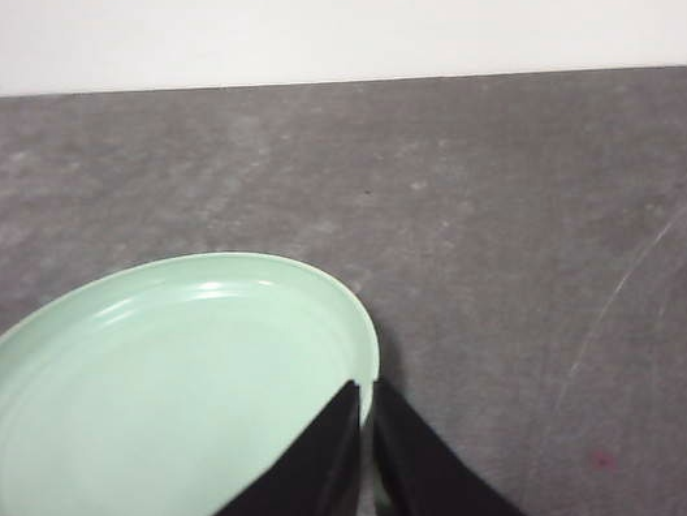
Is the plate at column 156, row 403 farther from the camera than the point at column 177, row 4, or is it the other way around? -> point at column 177, row 4
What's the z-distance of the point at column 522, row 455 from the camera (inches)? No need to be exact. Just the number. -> 10
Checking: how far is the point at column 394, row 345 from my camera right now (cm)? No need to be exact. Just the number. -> 31
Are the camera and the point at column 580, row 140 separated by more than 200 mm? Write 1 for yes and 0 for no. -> 1
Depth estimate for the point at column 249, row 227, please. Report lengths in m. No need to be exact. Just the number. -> 0.43
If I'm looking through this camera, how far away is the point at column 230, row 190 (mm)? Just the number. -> 487
